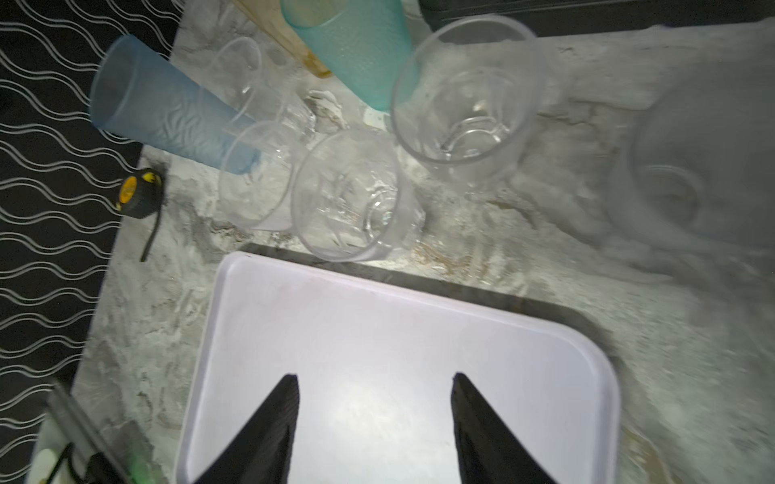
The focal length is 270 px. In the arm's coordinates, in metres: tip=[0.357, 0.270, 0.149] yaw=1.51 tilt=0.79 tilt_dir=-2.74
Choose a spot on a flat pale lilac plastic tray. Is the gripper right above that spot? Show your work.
Flat pale lilac plastic tray: at (419, 319)
Spot straight below the gripper: (447, 343)
Error right in the image: about -0.023 m
Error up in the image: about 0.017 m
Image right, in the arm's axes = (cos(yaw), sin(yaw)) = (cos(1.51), sin(1.51)) = (0.061, 0.998)
Image up, in the arm's axes = (-sin(yaw), cos(yaw)) = (-0.998, 0.061)
Move = error right * image right + error up * image up = -0.023 * (0.061, 0.998) + 0.017 * (-0.998, 0.061) = (-0.018, -0.022) m
New position = tip + move = (0.357, 0.270) + (-0.018, -0.022) = (0.339, 0.248) m
Length of the move = sqrt((-0.018)^2 + (-0.022)^2) = 0.028 m
Lined up (within 0.02 m)? 0.028 >= 0.02, so no
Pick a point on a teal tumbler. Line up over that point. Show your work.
Teal tumbler: at (360, 45)
Spot straight below the gripper: (447, 343)
Error right in the image: about -0.036 m
Error up in the image: about 0.197 m
Image right, in the arm's axes = (cos(yaw), sin(yaw)) = (cos(1.51), sin(1.51)) = (0.061, 0.998)
Image up, in the arm's axes = (-sin(yaw), cos(yaw)) = (-0.998, 0.061)
Move = error right * image right + error up * image up = -0.036 * (0.061, 0.998) + 0.197 * (-0.998, 0.061) = (-0.199, -0.024) m
New position = tip + move = (0.357, 0.270) + (-0.199, -0.024) = (0.158, 0.246) m
Length of the move = sqrt((-0.199)^2 + (-0.024)^2) = 0.200 m
Lined up to begin with (within 0.02 m)? 0.200 >= 0.02, so no
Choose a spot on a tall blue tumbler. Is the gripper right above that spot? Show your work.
Tall blue tumbler: at (168, 113)
Spot straight below the gripper: (447, 343)
Error right in the image: about -0.256 m
Error up in the image: about 0.205 m
Image right, in the arm's axes = (cos(yaw), sin(yaw)) = (cos(1.51), sin(1.51)) = (0.061, 0.998)
Image up, in the arm's axes = (-sin(yaw), cos(yaw)) = (-0.998, 0.061)
Move = error right * image right + error up * image up = -0.256 * (0.061, 0.998) + 0.205 * (-0.998, 0.061) = (-0.220, -0.243) m
New position = tip + move = (0.357, 0.270) + (-0.220, -0.243) = (0.137, 0.027) m
Length of the move = sqrt((-0.220)^2 + (-0.243)^2) = 0.328 m
Lined up (within 0.02 m)? 0.328 >= 0.02, so no
